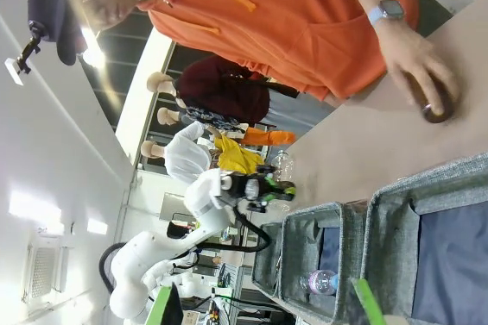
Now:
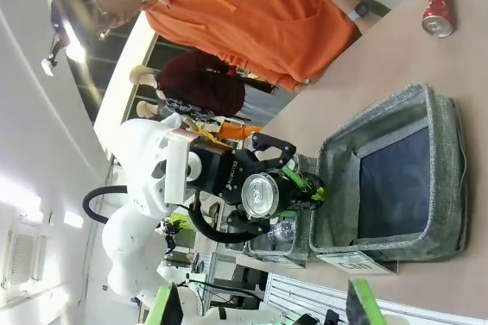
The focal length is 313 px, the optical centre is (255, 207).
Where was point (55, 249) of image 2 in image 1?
[78, 258]
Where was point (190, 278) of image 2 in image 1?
[216, 292]
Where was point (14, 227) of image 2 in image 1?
[33, 241]
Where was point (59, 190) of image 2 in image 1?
[80, 200]
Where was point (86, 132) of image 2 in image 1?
[107, 138]
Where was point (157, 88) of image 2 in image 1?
[176, 96]
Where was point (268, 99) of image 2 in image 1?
[295, 105]
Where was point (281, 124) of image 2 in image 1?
[313, 144]
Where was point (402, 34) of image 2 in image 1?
[471, 54]
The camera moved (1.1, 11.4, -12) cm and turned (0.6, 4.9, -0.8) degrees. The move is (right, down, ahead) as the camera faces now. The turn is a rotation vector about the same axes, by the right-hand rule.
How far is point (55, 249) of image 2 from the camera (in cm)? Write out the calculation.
In image 1: (78, 258)
Lens distortion: too large to triangulate
Depth: about 343.6 cm
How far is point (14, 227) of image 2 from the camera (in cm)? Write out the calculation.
In image 1: (33, 241)
Lens distortion: too large to triangulate
Depth: about 225.9 cm
